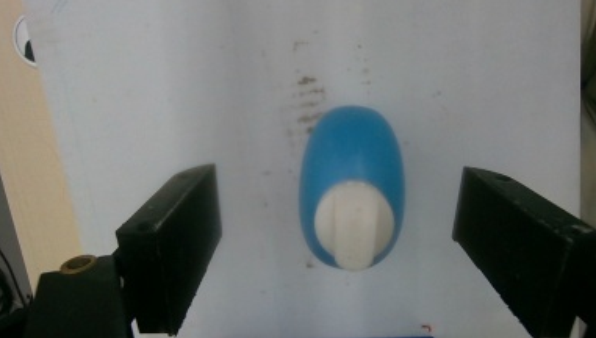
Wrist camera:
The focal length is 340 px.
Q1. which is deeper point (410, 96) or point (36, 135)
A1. Point (36, 135).

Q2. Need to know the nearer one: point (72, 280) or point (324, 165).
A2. Point (72, 280).

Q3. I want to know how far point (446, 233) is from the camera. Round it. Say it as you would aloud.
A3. Thirty-two centimetres.

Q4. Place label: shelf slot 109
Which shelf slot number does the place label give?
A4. The label gives shelf slot 109.

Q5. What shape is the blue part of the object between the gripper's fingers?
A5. It is a rounded oval.

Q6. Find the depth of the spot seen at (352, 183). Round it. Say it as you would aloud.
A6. Fourteen centimetres.

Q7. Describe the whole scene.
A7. A blue and white object lies on a pale surface with some brownish smudges on it. Dark gripper fingers reach in from the left and right sides. A strip of light wood-coloured surface shows along the left edge.

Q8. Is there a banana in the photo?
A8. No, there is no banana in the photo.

